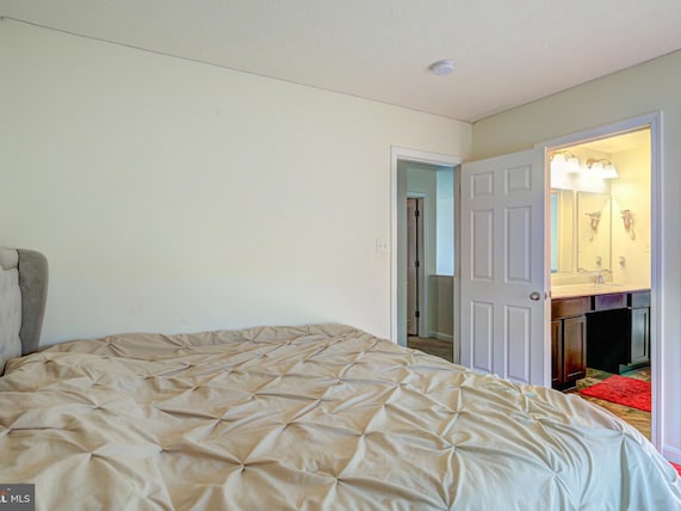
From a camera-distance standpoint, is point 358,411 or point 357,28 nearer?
point 358,411

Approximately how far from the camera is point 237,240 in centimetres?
247

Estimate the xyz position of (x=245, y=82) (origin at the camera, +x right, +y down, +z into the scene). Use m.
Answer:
(-0.62, -1.12, 2.50)

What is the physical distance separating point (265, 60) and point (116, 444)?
7.17 ft

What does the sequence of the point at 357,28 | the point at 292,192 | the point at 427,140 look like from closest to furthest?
the point at 357,28 < the point at 292,192 < the point at 427,140

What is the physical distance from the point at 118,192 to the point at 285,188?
3.28 ft

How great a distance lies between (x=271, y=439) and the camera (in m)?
1.06

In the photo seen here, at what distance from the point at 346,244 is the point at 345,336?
0.76m

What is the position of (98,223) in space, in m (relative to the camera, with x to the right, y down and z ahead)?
(-1.32, -0.17, 2.08)

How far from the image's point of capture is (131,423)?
1045 millimetres

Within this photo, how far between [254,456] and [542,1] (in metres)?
2.19

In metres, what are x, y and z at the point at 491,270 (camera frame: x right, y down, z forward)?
(1.25, 0.12, 3.23)

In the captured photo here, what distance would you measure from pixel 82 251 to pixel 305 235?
132 centimetres

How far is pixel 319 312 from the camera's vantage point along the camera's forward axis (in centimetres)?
276

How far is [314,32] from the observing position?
2.05 m

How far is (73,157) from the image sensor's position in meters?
2.03

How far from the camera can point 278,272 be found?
2.60 metres

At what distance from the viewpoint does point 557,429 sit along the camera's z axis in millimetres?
1140

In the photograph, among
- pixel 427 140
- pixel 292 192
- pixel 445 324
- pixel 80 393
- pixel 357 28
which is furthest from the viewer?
pixel 445 324

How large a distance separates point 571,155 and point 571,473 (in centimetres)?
413

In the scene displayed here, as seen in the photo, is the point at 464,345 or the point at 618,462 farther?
the point at 464,345

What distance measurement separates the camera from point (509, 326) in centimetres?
309

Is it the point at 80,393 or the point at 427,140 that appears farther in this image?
the point at 427,140
